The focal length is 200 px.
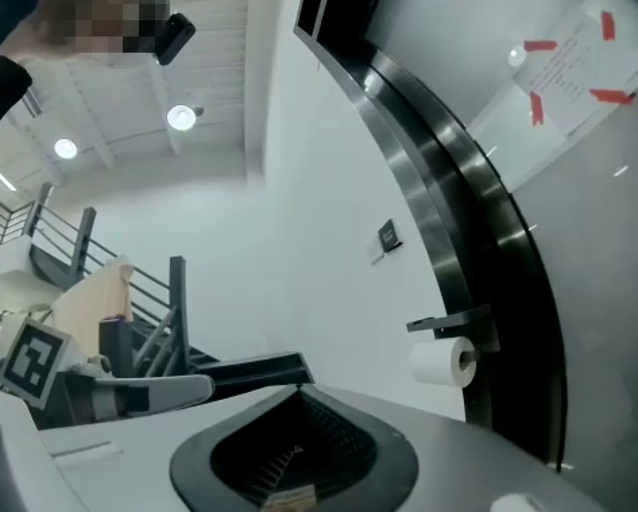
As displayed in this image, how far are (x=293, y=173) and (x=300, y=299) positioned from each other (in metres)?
1.175

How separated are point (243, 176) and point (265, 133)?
1.124 meters

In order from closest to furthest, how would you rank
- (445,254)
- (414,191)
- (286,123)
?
(445,254) < (414,191) < (286,123)

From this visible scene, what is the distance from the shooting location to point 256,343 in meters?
3.053

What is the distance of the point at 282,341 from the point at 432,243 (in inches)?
109.84

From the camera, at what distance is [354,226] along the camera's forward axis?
36.09 inches

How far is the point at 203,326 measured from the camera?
294.2cm

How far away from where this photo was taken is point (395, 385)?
0.670m

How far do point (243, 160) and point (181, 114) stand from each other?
1.739 meters

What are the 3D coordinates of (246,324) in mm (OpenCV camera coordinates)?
(-1216, 1141, 3130)

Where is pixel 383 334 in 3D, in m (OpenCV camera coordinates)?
(0.258, 0.300, 0.746)

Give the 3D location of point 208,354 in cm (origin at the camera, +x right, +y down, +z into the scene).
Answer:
(-180.1, 158.6, 277.9)

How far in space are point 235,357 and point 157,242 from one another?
2.678 metres

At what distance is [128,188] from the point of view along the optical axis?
3551 mm

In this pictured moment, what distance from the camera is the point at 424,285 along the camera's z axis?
0.557 metres

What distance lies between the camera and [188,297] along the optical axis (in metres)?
3.046

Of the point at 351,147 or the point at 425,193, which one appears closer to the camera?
the point at 425,193

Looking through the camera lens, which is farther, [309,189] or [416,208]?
[309,189]

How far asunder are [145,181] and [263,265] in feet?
11.859

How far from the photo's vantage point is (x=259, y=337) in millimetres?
3104

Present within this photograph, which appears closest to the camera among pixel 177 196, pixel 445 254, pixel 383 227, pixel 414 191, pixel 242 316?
pixel 445 254

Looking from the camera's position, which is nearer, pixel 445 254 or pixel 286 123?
pixel 445 254

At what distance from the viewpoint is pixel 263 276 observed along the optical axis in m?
3.510
